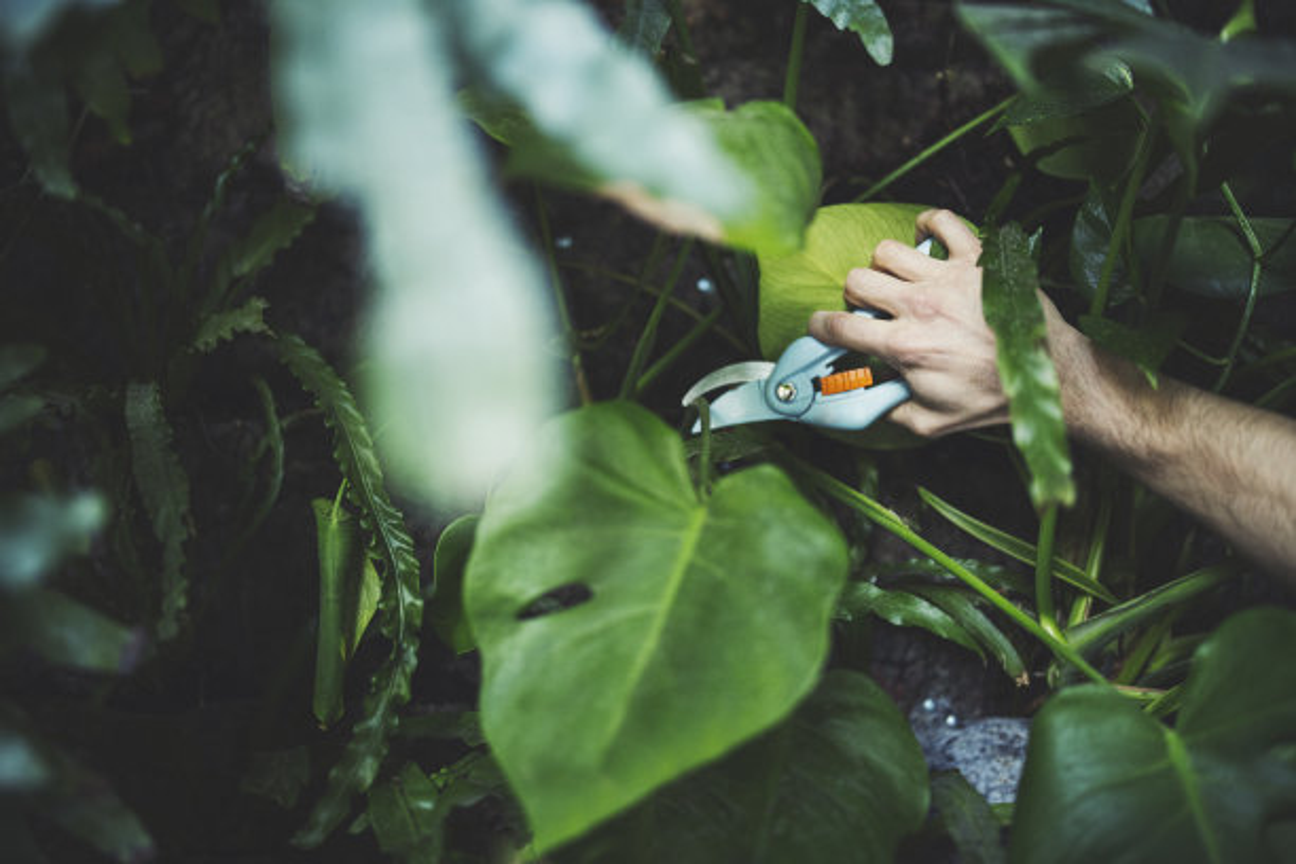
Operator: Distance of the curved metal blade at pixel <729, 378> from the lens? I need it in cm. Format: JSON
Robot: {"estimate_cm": 58.0}
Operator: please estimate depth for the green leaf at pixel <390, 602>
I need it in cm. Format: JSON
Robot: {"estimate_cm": 55.4}
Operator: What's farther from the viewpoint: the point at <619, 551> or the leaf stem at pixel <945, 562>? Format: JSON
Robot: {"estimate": "leaf stem at pixel <945, 562>"}
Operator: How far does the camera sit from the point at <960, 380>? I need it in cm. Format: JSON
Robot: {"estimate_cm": 53.2}
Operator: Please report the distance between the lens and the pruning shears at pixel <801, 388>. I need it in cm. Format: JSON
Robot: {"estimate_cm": 55.7}
